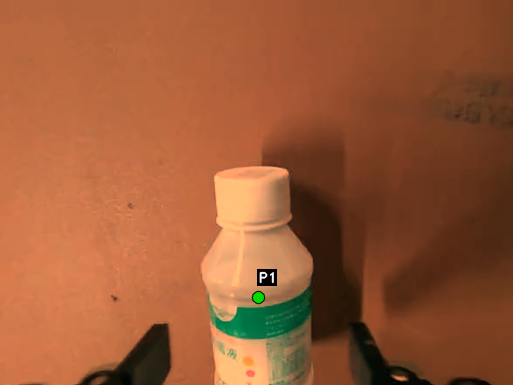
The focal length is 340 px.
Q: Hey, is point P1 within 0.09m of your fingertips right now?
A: Yes
